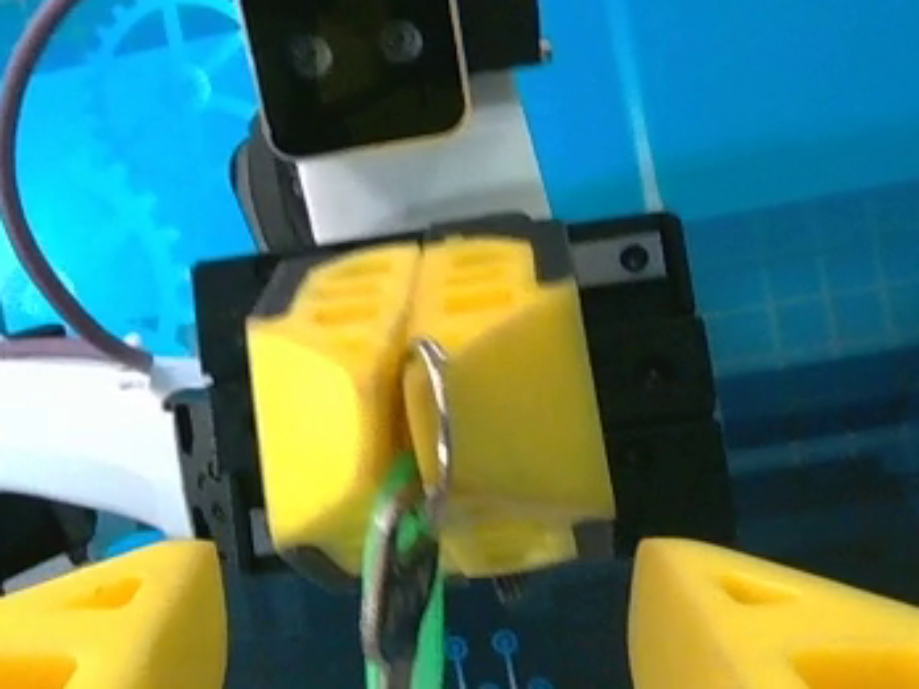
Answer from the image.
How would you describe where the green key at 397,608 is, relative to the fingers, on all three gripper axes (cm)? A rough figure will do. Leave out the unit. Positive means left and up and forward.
(+0, -3, +2)
